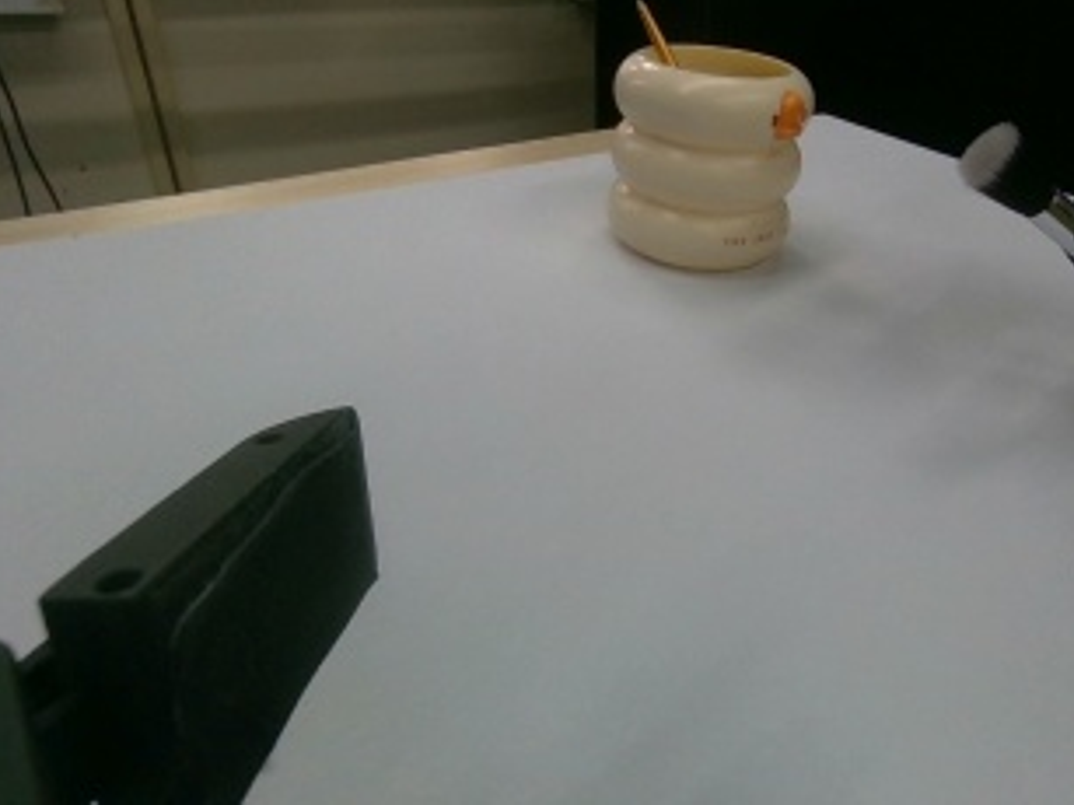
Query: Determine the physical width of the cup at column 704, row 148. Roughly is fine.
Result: About 9 centimetres across.
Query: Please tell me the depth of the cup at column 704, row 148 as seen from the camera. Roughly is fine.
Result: It's 36 centimetres away.
